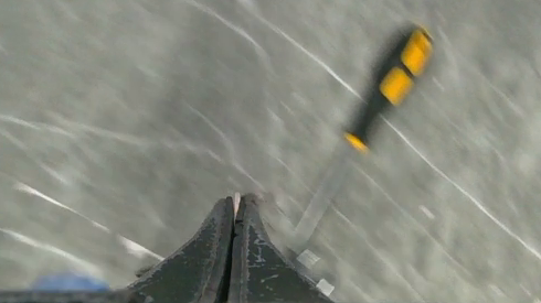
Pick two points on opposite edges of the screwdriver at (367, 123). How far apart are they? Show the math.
Actual size: about 19.2 cm
Edges: (295, 253), (421, 28)
Size in pixels = sqrt((421 - 295)^2 + (253 - 28)^2) = 258 px
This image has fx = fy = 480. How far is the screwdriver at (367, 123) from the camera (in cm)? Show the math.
Distance from the camera = focal length * actual size / size in pixels = 480 * 19.2 / 258 = 35.7 cm
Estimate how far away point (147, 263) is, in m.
0.380
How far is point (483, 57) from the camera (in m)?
0.363
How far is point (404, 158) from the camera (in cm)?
35.7
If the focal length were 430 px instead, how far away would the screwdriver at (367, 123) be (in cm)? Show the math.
Distance from the camera = focal length * actual size / size in pixels = 430 * 19.2 / 258 = 32.0 cm
